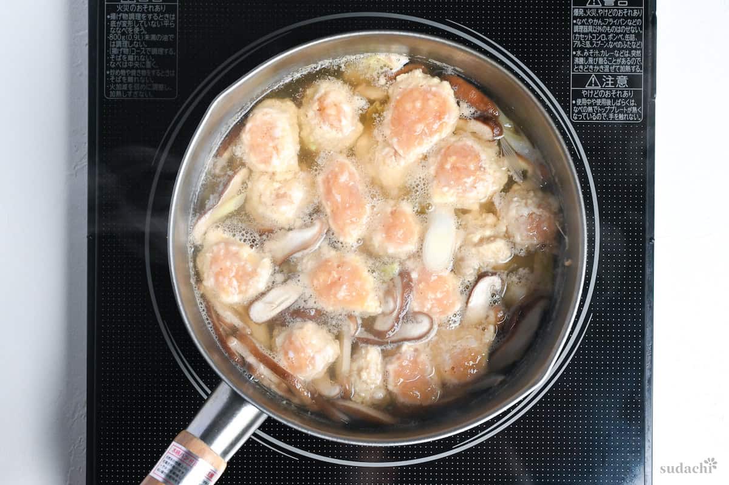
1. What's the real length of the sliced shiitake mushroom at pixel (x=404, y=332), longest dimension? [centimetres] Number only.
4
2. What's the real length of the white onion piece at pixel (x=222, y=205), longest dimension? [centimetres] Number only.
5
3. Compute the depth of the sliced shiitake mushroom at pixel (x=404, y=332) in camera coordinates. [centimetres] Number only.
37
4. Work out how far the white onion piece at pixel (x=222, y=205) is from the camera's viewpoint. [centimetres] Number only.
37
